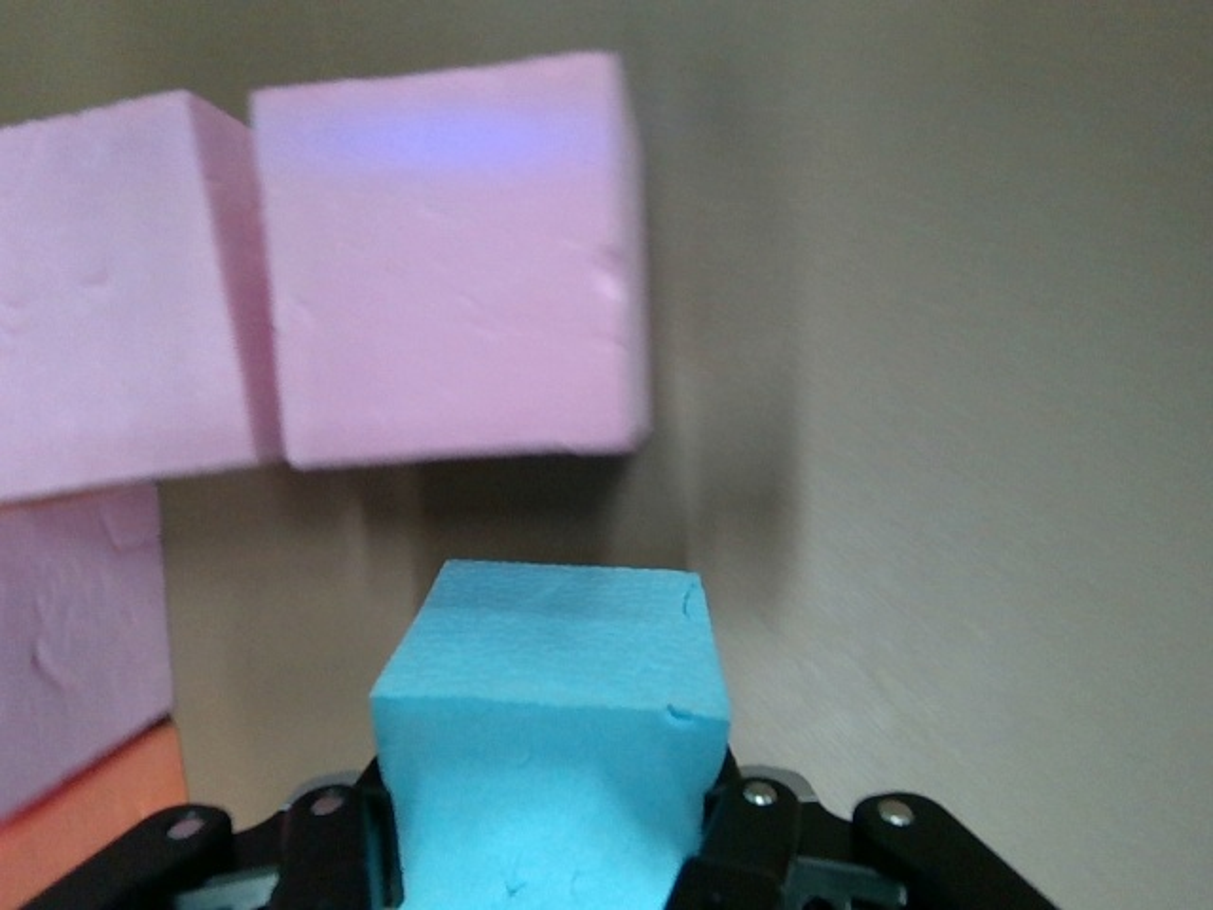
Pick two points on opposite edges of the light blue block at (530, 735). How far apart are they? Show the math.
Real size ≈ 5.6 cm
Edge pixels: (376, 735), (726, 735)
Size in pixels = 726 - 376 = 350 px
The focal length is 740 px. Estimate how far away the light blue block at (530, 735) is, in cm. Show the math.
Depth = focal length · real size / size in pixels = 740 · 5.6 / 350 = 11.8 cm
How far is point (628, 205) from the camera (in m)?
0.13
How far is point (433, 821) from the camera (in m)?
0.12
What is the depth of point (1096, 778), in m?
0.18
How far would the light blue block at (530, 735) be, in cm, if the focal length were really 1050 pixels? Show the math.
Depth = focal length · real size / size in pixels = 1050 · 5.6 / 350 = 16.8 cm
